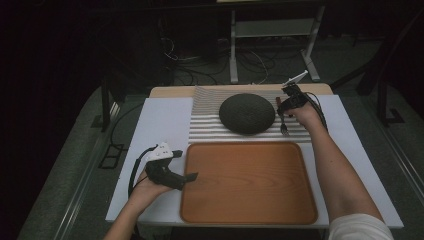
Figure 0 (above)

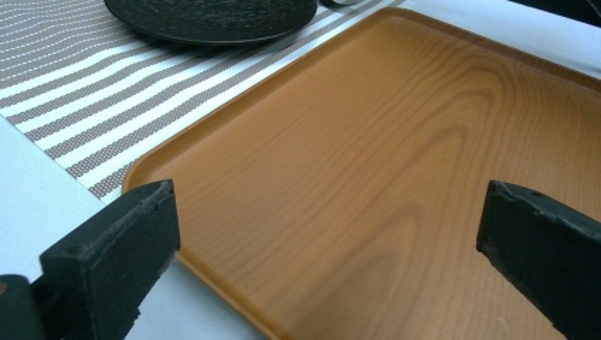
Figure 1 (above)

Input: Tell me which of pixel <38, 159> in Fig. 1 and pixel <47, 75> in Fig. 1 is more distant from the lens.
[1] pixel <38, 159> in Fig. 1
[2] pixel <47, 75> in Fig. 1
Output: [2] pixel <47, 75> in Fig. 1
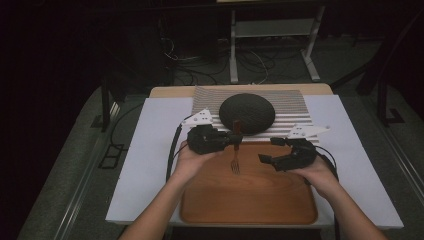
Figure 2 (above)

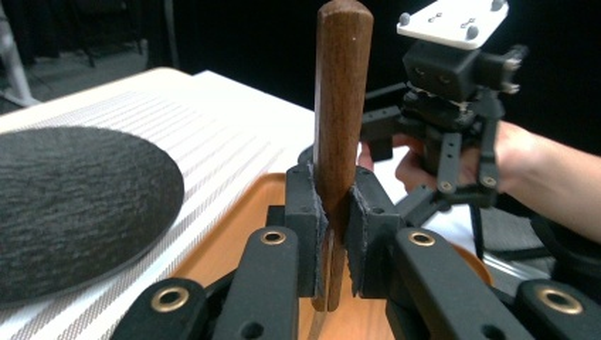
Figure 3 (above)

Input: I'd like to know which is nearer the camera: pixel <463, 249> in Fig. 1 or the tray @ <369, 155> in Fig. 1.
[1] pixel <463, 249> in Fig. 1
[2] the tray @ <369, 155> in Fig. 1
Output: [1] pixel <463, 249> in Fig. 1
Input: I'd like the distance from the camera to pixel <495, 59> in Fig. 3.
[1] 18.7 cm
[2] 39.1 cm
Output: [1] 18.7 cm
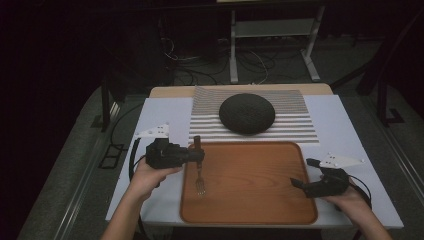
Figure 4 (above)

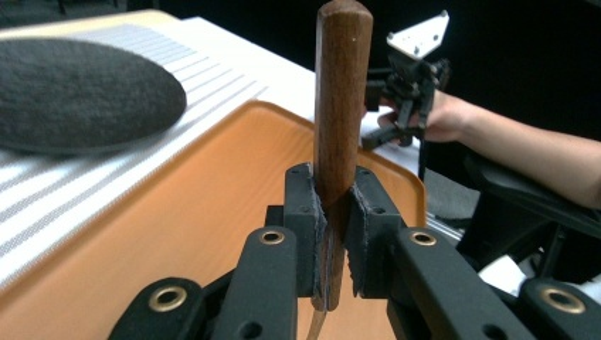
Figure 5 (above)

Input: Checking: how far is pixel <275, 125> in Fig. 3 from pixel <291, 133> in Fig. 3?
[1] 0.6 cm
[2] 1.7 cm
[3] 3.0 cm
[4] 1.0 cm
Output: [3] 3.0 cm
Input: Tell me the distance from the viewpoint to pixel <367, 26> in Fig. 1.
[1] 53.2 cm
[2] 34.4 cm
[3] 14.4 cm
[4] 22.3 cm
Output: [2] 34.4 cm
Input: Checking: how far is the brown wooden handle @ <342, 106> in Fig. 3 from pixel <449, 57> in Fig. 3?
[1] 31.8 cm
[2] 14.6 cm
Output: [2] 14.6 cm
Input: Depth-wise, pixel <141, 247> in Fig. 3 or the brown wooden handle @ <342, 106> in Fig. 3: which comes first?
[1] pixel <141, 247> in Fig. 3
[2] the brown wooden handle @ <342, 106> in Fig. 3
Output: [2] the brown wooden handle @ <342, 106> in Fig. 3
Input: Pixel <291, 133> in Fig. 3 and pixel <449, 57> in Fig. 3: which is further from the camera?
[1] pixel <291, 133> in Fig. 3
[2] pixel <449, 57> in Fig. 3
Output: [1] pixel <291, 133> in Fig. 3
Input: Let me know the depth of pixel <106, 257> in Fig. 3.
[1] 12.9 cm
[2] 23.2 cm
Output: [2] 23.2 cm
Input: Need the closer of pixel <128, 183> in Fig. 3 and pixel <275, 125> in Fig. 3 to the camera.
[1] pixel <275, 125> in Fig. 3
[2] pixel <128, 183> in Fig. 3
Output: [2] pixel <128, 183> in Fig. 3
